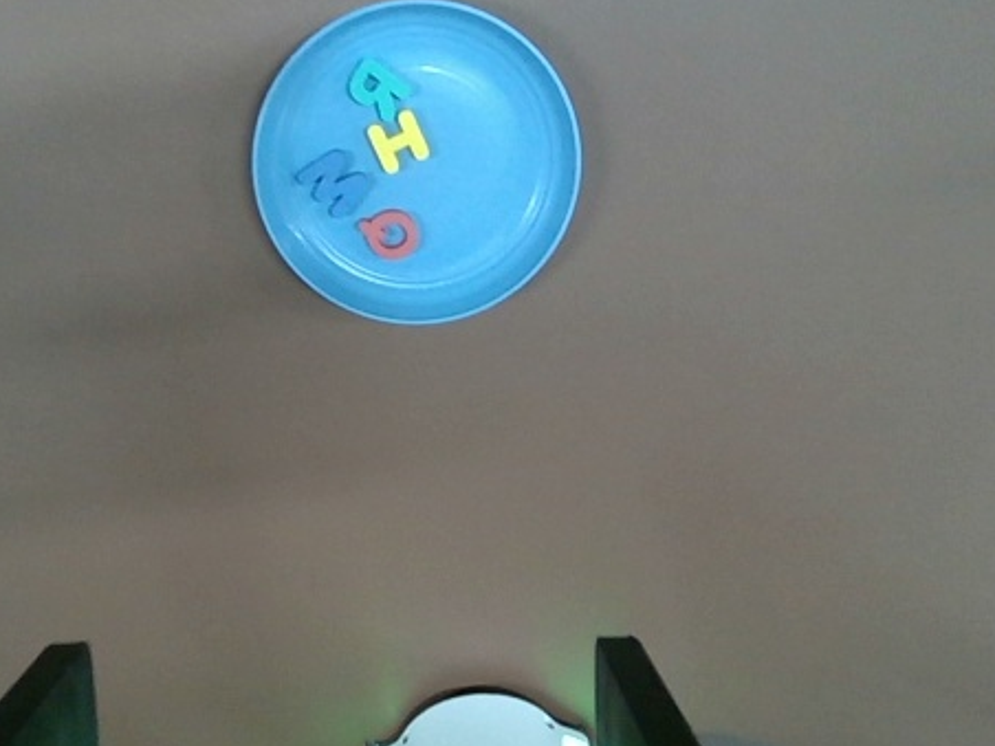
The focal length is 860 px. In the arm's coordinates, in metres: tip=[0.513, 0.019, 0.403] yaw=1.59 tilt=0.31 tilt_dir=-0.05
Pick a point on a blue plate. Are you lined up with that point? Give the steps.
Blue plate: pixel (414, 148)
Where the gripper would land: (390, 172)
Error right in the image: about 0.015 m
Error up in the image: about 0.015 m
Image right, in the arm's axes = (cos(yaw), sin(yaw)) = (cos(1.59), sin(1.59)) = (-0.019, 1.000)
Image up, in the arm's axes = (-sin(yaw), cos(yaw)) = (-1.000, -0.019)
Move = error right * image right + error up * image up = 0.015 * (-0.019, 1.000) + 0.015 * (-1.000, -0.019) = (-0.015, 0.015) m
Goal = tip + move = (0.513, 0.019) + (-0.015, 0.015) = (0.498, 0.034) m
Distance to move = sqrt((-0.015)^2 + 0.015^2) = 0.021 m
Lined up (within 0.02 m)? 0.021 >= 0.02, so no
